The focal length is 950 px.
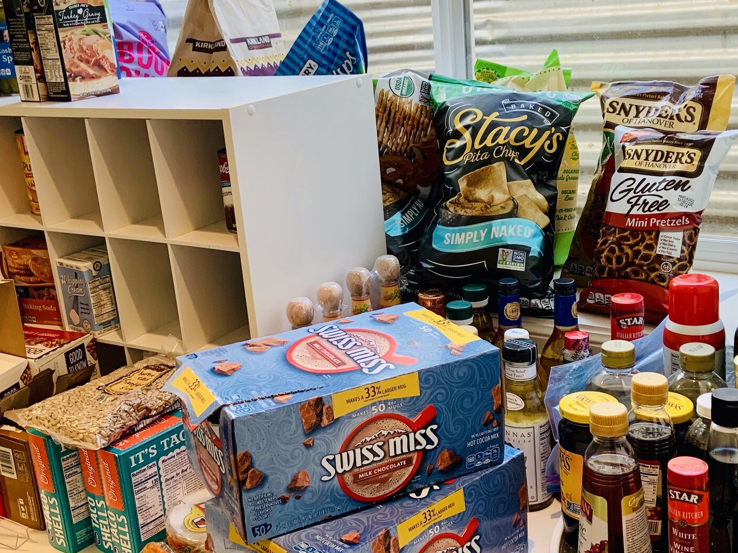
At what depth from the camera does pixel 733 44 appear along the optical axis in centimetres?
166

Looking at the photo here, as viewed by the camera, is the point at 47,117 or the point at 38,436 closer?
the point at 38,436

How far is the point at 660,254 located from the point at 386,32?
2.95 ft

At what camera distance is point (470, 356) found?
1.12 m

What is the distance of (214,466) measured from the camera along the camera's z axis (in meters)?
1.07

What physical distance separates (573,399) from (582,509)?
0.46 ft

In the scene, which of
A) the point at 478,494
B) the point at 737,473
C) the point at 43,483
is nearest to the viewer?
the point at 737,473

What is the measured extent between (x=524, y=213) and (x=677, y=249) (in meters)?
0.26

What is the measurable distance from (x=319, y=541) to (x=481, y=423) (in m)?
0.25

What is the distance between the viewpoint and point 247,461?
3.31 ft

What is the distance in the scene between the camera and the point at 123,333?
1642 mm

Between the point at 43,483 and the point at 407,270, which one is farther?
the point at 407,270

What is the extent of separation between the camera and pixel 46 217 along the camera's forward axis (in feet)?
5.42

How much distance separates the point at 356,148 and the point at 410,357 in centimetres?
59

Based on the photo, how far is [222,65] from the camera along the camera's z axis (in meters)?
1.82

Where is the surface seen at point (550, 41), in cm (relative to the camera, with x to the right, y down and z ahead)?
(36, -47, 187)

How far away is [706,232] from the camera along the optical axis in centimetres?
177

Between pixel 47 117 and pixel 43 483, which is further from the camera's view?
pixel 47 117

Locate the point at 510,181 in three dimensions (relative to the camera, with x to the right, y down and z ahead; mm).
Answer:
(243, -162, 1612)

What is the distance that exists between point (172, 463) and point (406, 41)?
115cm

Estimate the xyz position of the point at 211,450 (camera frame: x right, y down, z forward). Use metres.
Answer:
(-0.18, 0.20, 1.07)

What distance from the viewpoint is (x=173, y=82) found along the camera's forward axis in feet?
5.84

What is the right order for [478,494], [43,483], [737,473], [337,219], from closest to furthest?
[737,473] < [478,494] < [43,483] < [337,219]
